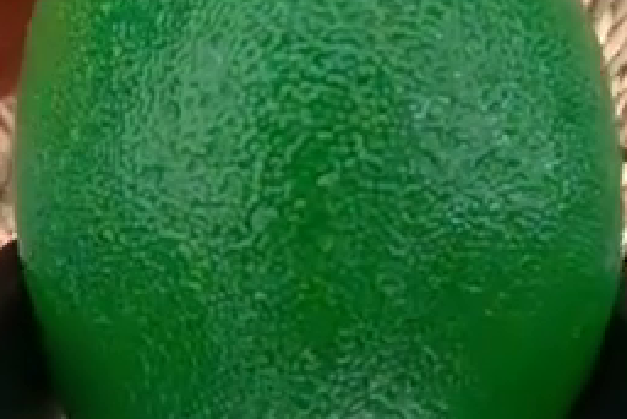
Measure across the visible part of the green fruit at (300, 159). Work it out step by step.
True span ≈ 5.9 cm
Endpoints: (28, 272), (594, 39)
Span in the image = √((594 - 28)² + (272 - 39)²) = 612 px
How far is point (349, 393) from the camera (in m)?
0.071
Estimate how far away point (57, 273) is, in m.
0.077
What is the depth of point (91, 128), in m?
0.072
